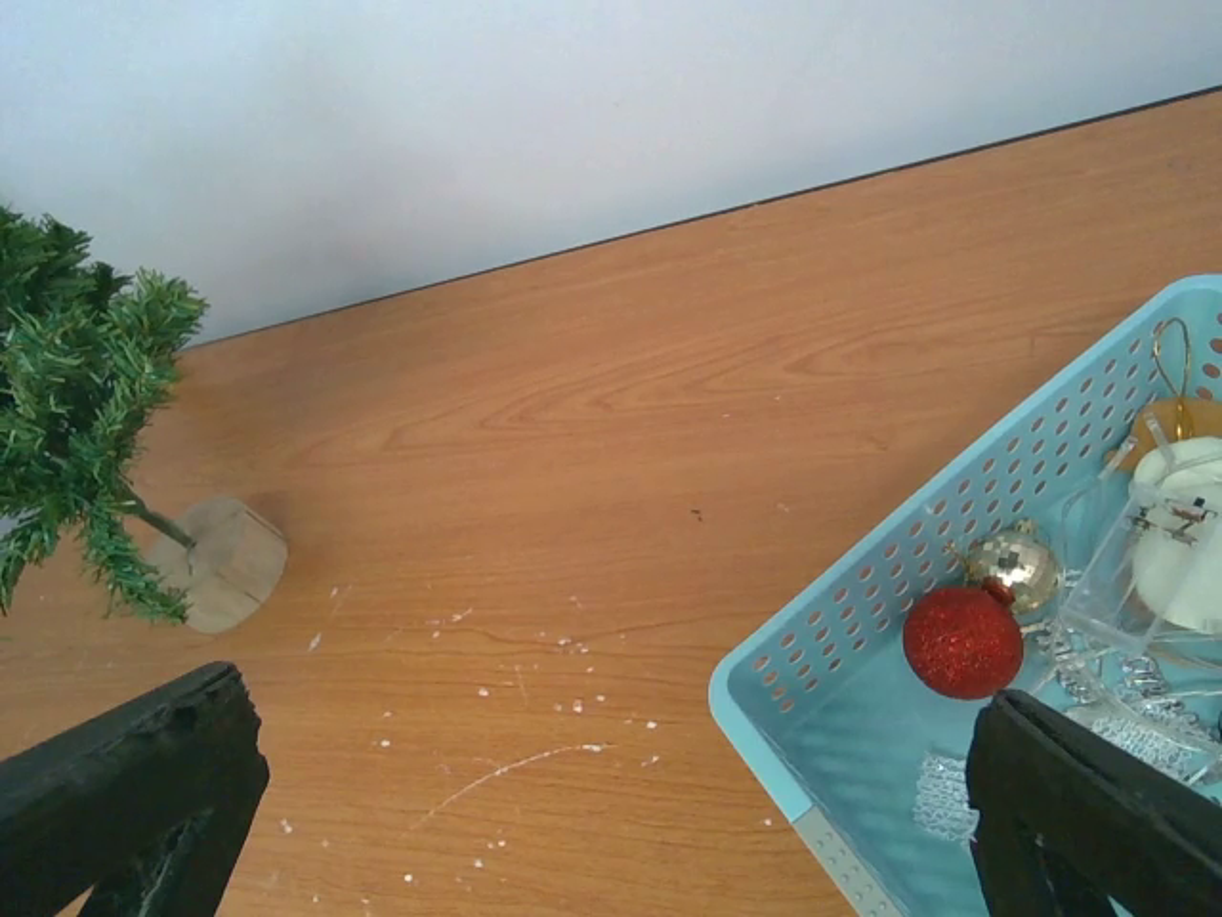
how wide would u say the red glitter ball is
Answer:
4.7 centimeters
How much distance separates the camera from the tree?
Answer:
42.0 centimeters
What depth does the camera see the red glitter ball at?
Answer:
31.1 centimeters
